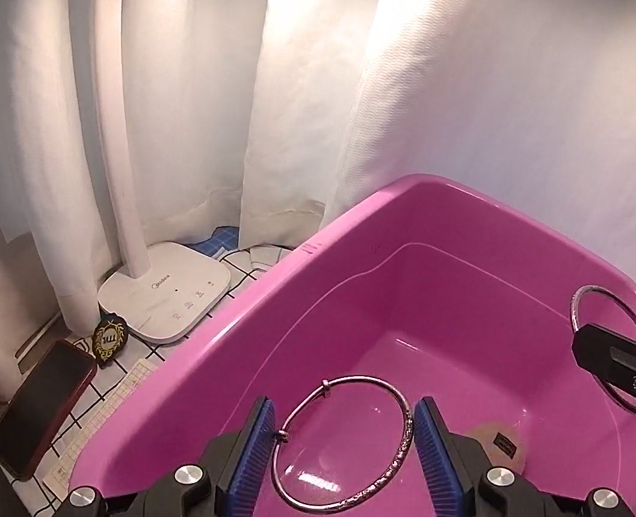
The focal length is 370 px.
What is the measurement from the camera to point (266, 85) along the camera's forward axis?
0.337 m

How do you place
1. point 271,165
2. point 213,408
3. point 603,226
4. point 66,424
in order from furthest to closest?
point 271,165 > point 66,424 > point 603,226 > point 213,408

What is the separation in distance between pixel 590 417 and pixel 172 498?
0.978 ft

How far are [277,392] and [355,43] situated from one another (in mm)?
312

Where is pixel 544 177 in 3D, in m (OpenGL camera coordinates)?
(0.200, 0.080, -0.283)

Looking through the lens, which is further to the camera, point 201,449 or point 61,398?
point 61,398

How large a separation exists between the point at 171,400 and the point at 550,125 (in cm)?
33.8

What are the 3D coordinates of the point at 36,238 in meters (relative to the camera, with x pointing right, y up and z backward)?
(-0.265, 0.030, -0.276)

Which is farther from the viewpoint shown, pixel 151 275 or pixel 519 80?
pixel 151 275

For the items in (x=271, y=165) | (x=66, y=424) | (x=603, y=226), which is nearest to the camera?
(x=603, y=226)

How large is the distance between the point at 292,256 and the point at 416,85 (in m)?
0.139

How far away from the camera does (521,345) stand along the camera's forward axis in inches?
12.58

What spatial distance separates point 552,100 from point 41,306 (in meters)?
0.581

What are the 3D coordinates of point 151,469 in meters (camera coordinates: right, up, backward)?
(-0.075, -0.089, -0.131)

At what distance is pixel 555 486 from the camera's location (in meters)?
0.201

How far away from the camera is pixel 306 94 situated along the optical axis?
0.351 m

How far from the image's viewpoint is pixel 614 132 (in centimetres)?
21.8

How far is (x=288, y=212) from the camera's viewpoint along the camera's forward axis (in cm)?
46.0

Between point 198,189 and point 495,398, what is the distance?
0.435 m

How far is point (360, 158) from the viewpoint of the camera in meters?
0.264

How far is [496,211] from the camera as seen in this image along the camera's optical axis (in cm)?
29.0

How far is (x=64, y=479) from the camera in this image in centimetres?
23.7
